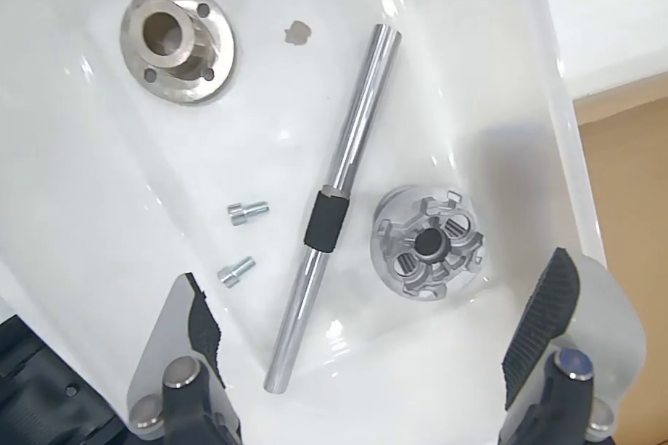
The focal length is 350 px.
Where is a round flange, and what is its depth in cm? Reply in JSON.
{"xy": [175, 35], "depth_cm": 16.7}
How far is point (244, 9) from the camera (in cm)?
18.1
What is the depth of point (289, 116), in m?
0.199
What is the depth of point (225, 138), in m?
0.198
